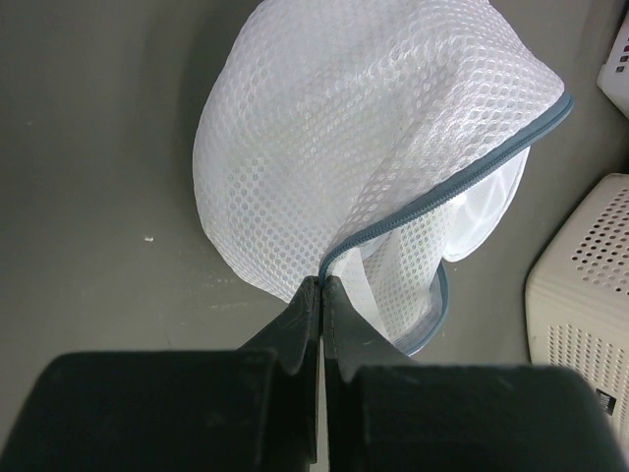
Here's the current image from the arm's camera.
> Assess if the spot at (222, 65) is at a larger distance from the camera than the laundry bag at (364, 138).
yes
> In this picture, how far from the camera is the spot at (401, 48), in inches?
4.8 inches
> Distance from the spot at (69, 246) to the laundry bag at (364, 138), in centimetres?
13.4 centimetres
